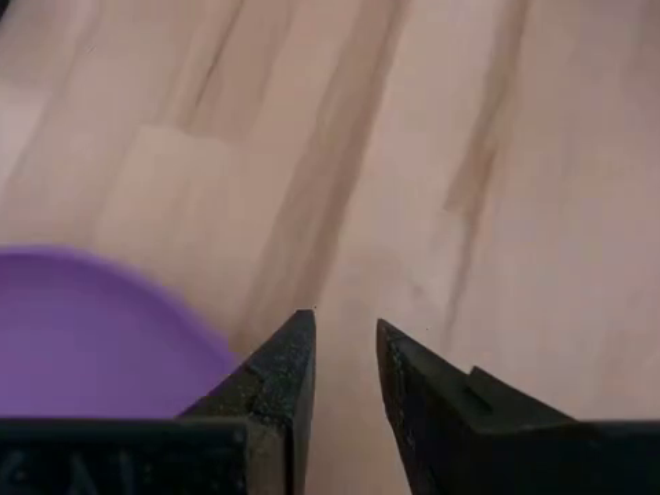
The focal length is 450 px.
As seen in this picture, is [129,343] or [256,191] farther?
[256,191]

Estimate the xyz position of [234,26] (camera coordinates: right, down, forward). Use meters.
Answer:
(-0.042, -0.097, 0.192)

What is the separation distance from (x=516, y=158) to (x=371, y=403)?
0.104 metres

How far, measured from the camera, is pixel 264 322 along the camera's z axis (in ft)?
0.516

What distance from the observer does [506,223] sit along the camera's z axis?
165mm

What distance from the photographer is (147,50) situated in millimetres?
191

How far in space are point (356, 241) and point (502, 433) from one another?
114 mm

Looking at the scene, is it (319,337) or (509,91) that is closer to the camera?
(319,337)

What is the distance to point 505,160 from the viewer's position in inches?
6.75

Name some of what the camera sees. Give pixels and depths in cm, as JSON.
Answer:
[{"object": "purple plate", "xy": [18, 343], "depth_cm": 15.0}]

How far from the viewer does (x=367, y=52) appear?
0.186m

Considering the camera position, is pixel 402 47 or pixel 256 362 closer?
pixel 256 362

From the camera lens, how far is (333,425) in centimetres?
14.8

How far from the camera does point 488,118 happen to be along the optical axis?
0.176m

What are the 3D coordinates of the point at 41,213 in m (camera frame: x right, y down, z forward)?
(-0.117, -0.014, 0.171)

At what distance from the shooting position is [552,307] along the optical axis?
0.514 ft

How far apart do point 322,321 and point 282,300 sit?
0.016m

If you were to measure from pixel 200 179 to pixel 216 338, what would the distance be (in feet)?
0.227
